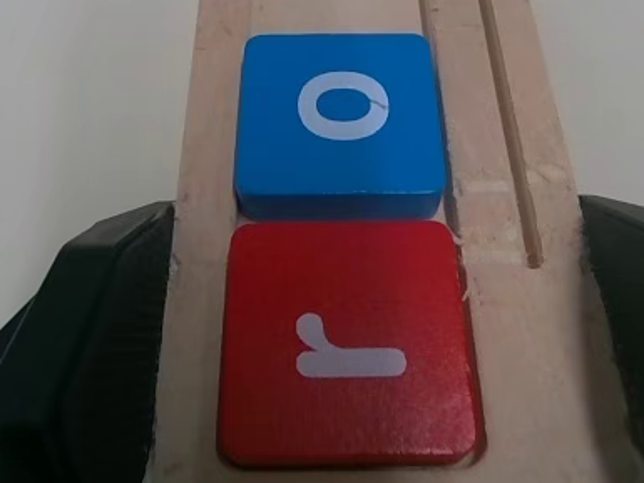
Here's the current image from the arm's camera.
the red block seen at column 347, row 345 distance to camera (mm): 85
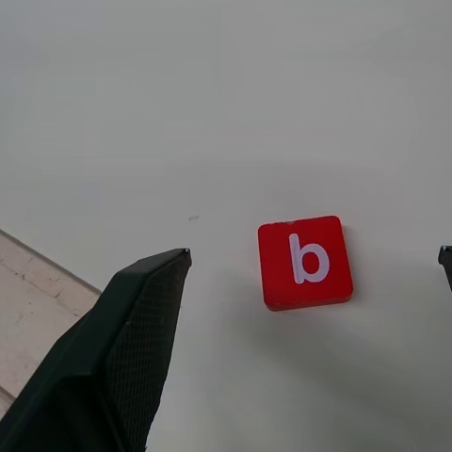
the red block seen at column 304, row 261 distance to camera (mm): 134
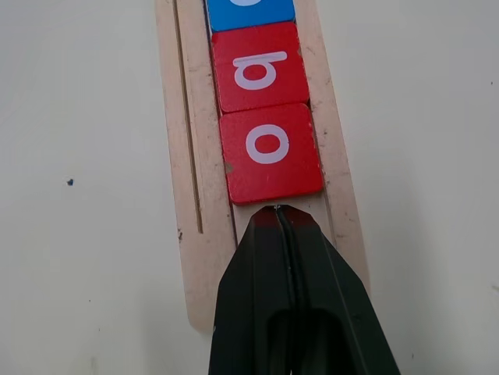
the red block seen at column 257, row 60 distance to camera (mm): 111
